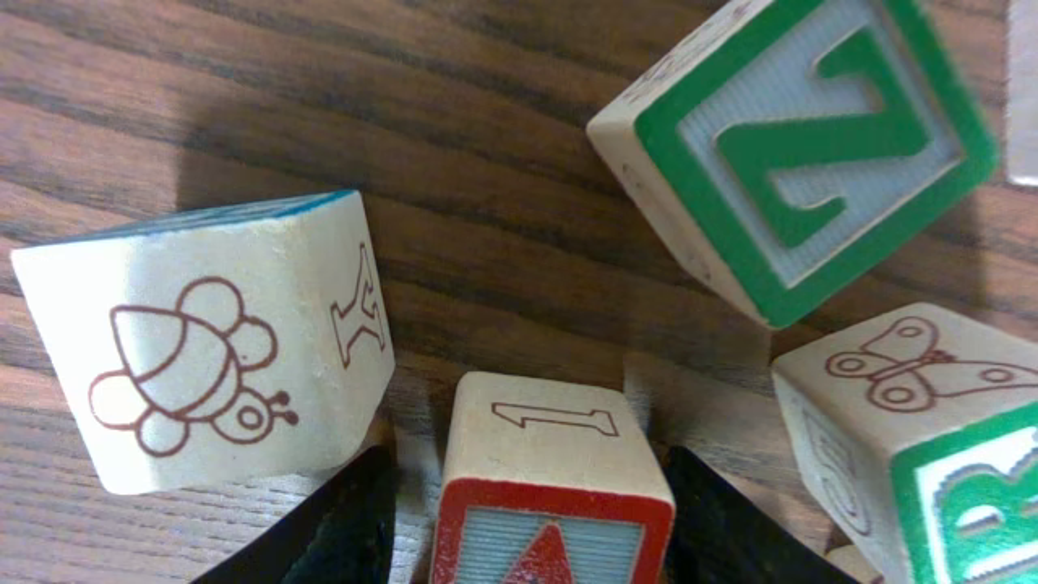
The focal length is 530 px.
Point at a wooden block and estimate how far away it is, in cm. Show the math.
Pixel: (557, 502)
Edges: (444, 476), (673, 503)
Size in the image = sqrt((673 - 444)^2 + (503 - 476)^2) = 231 px
Physical size: about 2.8 cm
Distance from the camera = focal length * physical size / size in the image = 530 * 2.8 / 231 = 6.4 cm
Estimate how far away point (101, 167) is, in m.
0.08
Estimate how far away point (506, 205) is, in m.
0.08
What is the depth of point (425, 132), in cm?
8.0
